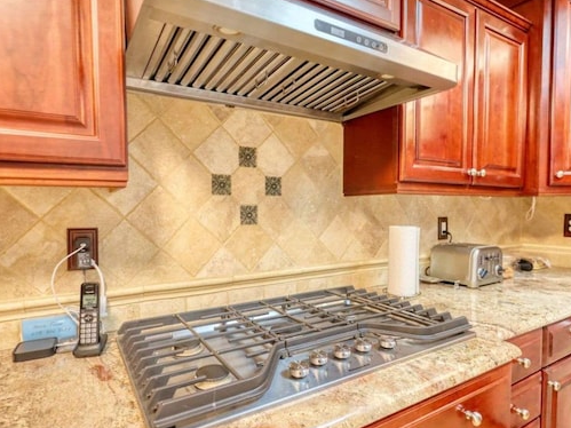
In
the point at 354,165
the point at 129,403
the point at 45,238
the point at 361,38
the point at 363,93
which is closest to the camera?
the point at 129,403

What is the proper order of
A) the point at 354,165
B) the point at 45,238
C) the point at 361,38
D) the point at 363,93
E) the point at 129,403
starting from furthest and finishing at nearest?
the point at 354,165 > the point at 363,93 > the point at 45,238 > the point at 361,38 > the point at 129,403

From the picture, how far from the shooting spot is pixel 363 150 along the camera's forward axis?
52.6 inches

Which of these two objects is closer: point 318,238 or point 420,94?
point 420,94

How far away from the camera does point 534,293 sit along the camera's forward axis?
1.41 meters

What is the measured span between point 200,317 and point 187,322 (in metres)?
0.05

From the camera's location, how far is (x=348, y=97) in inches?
46.6

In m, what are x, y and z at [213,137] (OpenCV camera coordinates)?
(-0.24, -0.25, 1.15)

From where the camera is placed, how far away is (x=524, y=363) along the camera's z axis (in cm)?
102

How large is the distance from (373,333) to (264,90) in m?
0.80

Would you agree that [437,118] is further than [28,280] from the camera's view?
Yes

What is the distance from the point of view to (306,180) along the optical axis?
1.36 metres

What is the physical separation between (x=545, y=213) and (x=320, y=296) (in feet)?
5.58

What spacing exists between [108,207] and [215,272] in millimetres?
394

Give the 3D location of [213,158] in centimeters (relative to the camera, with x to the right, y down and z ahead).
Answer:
(-24, -19, 115)

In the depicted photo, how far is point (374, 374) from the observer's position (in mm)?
724

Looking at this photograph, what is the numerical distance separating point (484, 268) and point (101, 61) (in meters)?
1.60

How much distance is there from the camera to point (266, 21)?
0.64 m

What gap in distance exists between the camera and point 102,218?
0.98 metres

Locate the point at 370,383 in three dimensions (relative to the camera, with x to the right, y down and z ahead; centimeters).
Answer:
(17, 34, 69)

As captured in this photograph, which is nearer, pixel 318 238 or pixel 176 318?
pixel 176 318

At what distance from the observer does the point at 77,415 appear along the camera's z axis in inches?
23.3

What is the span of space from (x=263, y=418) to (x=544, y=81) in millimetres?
1841
